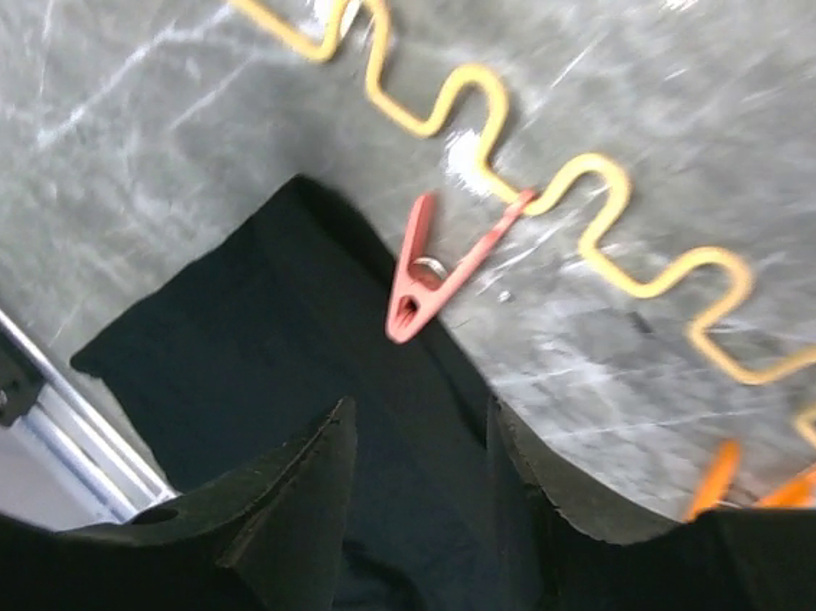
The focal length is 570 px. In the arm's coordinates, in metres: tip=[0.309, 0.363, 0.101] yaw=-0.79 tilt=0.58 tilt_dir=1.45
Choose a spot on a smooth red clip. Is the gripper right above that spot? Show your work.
Smooth red clip: at (420, 294)
Going straight down, the gripper lands at: (510, 304)
Offset right in the picture ≈ -0.031 m
Offset up in the picture ≈ 0.006 m
Picture right, in the arm's axes = (cos(yaw), sin(yaw)) = (cos(-0.79), sin(-0.79)) = (0.704, -0.710)
Picture up, in the arm's axes = (-sin(yaw), cos(yaw)) = (0.710, 0.704)
Move = offset right × picture right + offset up × picture up = -0.031 × (0.704, -0.710) + 0.006 × (0.710, 0.704) = (-0.018, 0.026) m
Goal = tip + move = (0.309, 0.363) + (-0.018, 0.026) = (0.291, 0.389) m
Distance to move = √((-0.018)² + 0.026²) = 0.032 m
Lined up (within 0.02 m)? 0.032 ≥ 0.02, so no
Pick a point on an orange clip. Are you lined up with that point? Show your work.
Orange clip: at (797, 493)
Going straight down, the gripper lands at: (510, 304)
Offset right in the picture ≈ 0.113 m
Offset up in the picture ≈ -0.059 m
Picture right, in the arm's axes = (cos(yaw), sin(yaw)) = (cos(-0.79), sin(-0.79)) = (0.704, -0.710)
Picture up, in the arm's axes = (-sin(yaw), cos(yaw)) = (0.710, 0.704)
Move = offset right × picture right + offset up × picture up = 0.113 × (0.704, -0.710) + (-0.059) × (0.710, 0.704) = (0.038, -0.122) m
Goal = tip + move = (0.309, 0.363) + (0.038, -0.122) = (0.347, 0.241) m
Distance to move = √(0.038² + (-0.122)²) = 0.128 m
Lined up (within 0.02 m)? 0.128 ≥ 0.02, so no
